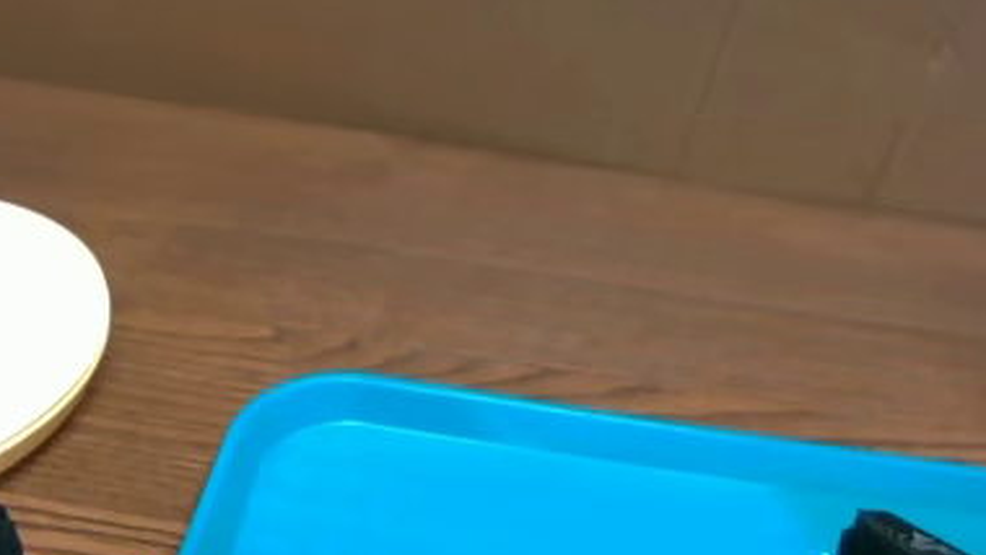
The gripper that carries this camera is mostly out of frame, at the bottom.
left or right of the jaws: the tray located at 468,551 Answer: Right.
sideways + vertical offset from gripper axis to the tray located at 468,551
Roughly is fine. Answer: Right 1 cm; down 15 cm.
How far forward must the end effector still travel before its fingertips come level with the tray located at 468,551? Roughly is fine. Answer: 15 cm.
